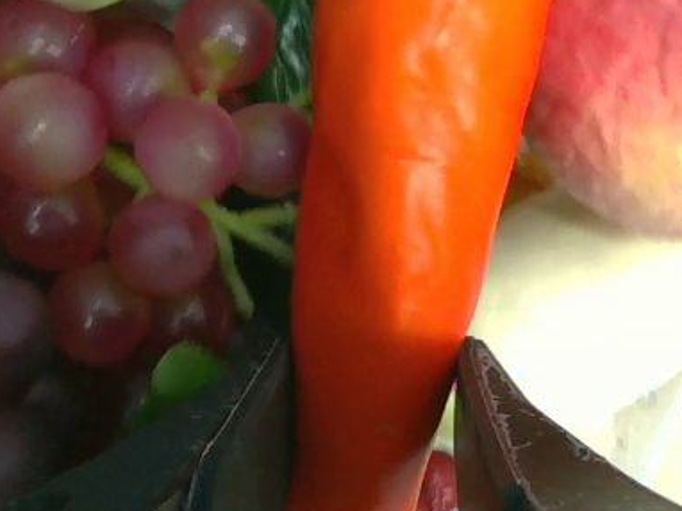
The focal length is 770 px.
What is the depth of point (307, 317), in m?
0.129
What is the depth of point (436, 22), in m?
0.108
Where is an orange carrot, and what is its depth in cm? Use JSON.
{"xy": [415, 115], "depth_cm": 11.3}
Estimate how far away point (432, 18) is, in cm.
10.8
